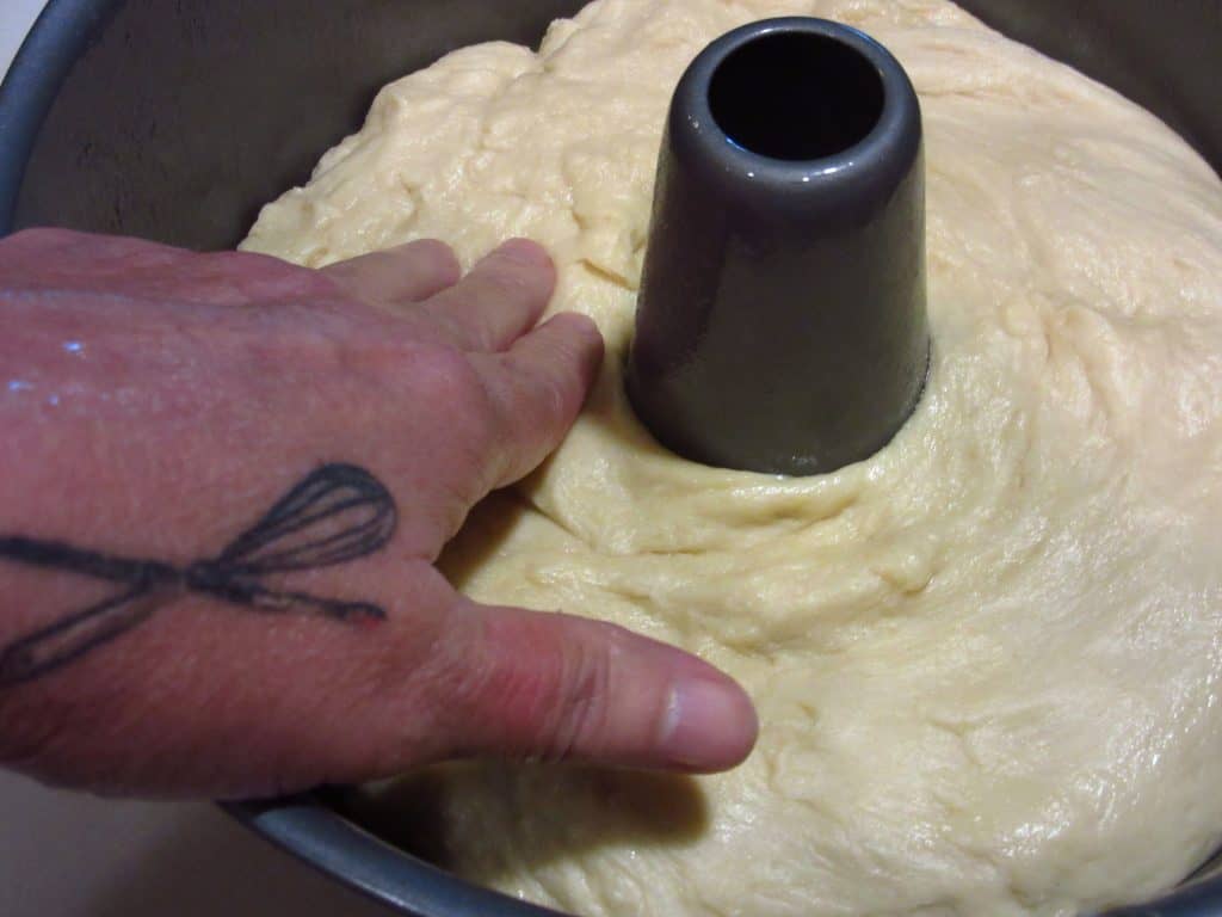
the center tube of pan near (x=784, y=253) distance from viewpoint - 29.8 centimeters.
the center tube of pan near (x=784, y=253) measured width - 4.9 centimeters.
